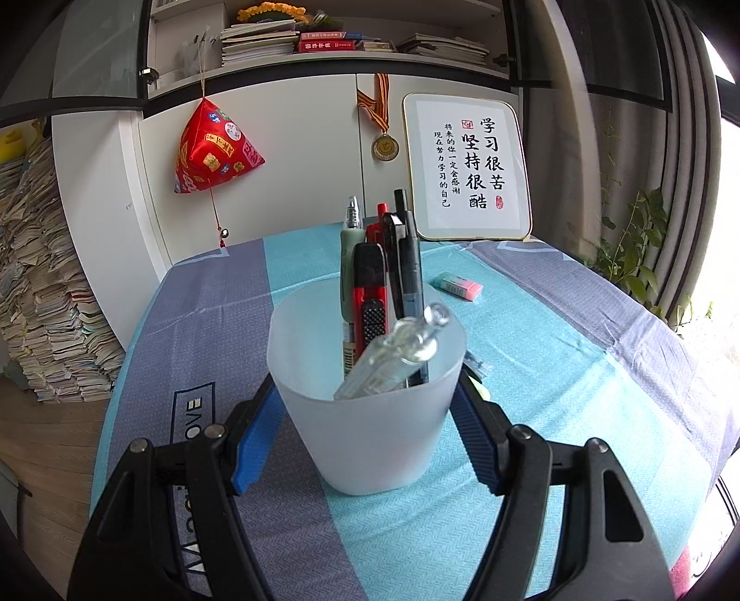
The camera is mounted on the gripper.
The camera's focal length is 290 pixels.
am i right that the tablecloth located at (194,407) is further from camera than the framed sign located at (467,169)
No
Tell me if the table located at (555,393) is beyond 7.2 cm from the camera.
Yes
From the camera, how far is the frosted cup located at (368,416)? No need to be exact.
8 cm
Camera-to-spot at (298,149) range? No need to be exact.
55 cm
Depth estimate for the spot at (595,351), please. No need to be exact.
19 cm
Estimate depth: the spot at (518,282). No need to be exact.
29 cm
